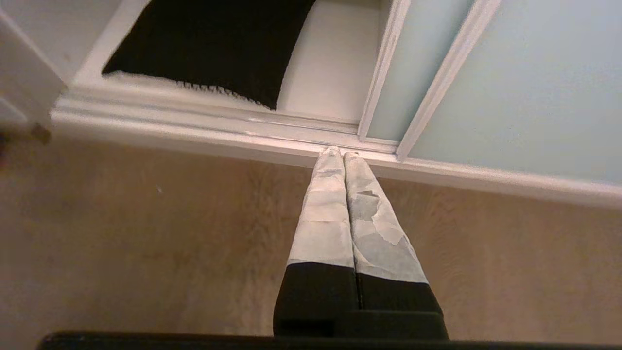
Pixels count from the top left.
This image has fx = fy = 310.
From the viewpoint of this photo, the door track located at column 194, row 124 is 74.8 centimetres away.
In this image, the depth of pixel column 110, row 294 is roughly 63.8 centimetres.
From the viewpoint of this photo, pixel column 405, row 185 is 78.3 centimetres away.
